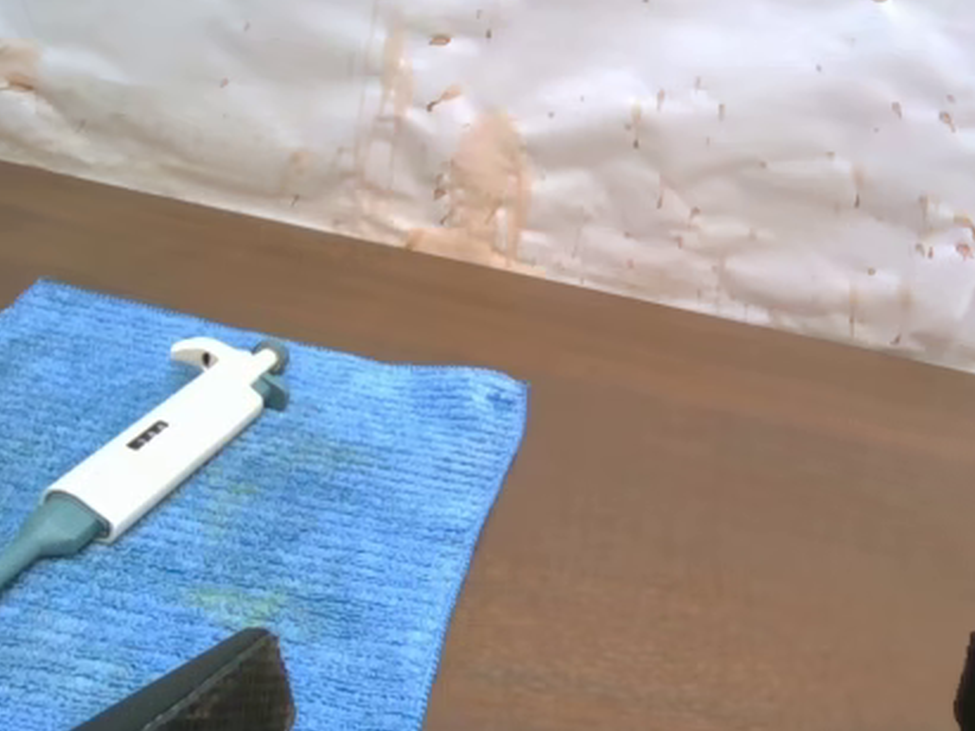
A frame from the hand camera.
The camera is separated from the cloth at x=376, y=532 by 33.7 centimeters.
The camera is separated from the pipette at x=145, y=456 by 31.8 centimeters.
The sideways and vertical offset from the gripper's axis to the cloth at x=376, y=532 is 11.3 centimeters left and 13.2 centimeters down.
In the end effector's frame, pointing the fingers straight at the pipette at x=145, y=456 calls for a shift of 20.4 centimeters left and 9.2 centimeters down.
